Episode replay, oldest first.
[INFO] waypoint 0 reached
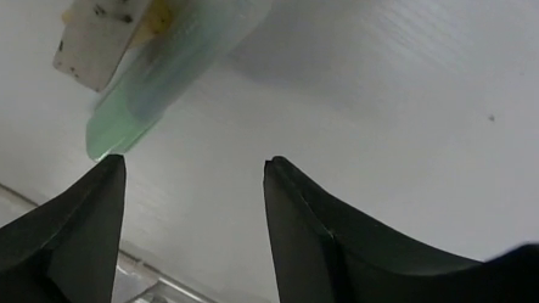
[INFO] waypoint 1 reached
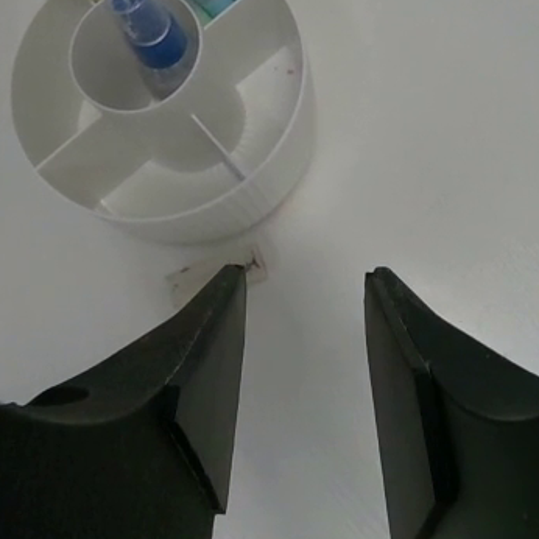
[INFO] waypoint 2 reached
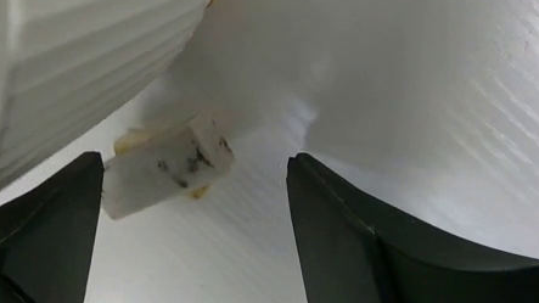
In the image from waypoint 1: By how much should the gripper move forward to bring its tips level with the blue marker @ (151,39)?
About 128 mm along the axis.

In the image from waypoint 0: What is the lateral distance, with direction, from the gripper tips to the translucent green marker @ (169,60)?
8 mm left.

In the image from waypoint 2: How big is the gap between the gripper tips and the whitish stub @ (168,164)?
Around 11 mm to the whitish stub @ (168,164).

